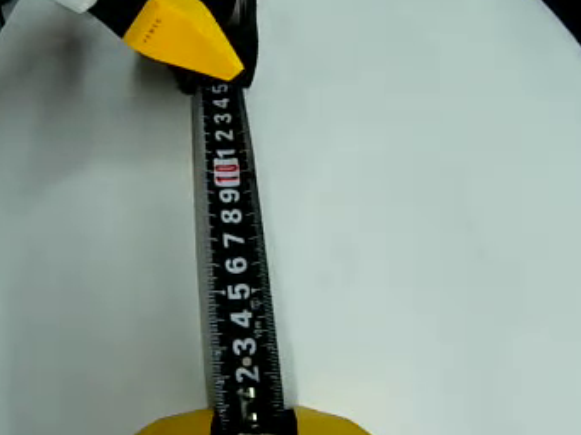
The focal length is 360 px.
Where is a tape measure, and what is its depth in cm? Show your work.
Pixel: (240, 323)
Edges: (203, 263), (265, 257)
Size in the image = √((265 − 203)² + (263 − 257)²) = 62 px
Physical size ≈ 2.2 cm
Distance from the camera = focal length × physical size ÷ size in the image = 360 × 2.2 ÷ 62 = 12.8 cm
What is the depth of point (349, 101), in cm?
18.0
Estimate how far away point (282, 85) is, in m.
0.184
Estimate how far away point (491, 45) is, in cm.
20.5
